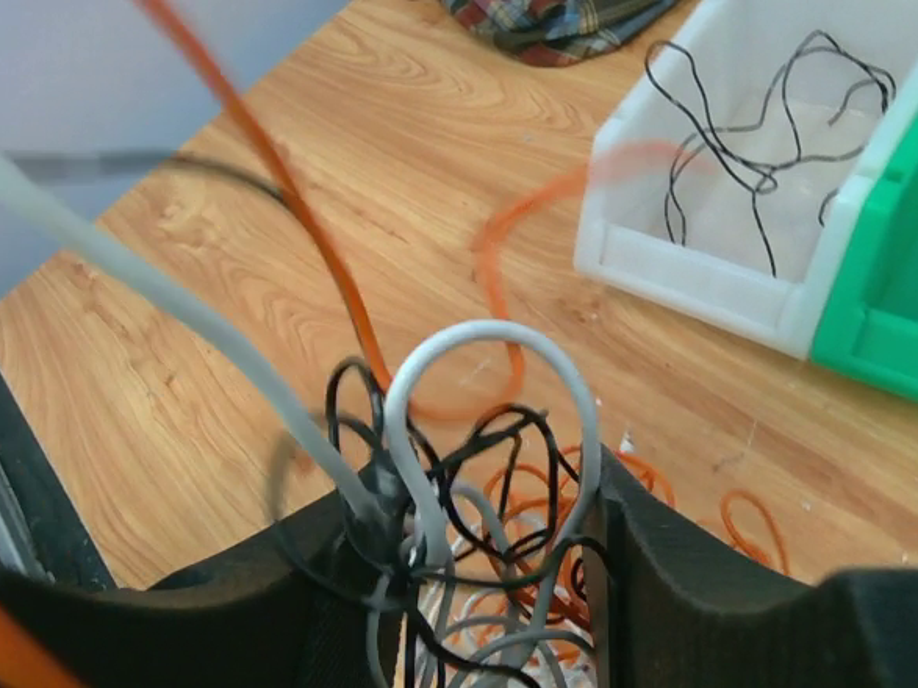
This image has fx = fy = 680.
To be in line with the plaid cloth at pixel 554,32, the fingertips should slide 2 cm right.
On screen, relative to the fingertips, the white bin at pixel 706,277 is higher.
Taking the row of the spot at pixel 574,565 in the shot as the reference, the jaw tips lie above it.
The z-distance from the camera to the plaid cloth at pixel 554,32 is 46 cm.
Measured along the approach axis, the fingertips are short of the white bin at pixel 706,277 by 14 cm.
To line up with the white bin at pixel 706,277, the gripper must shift right.
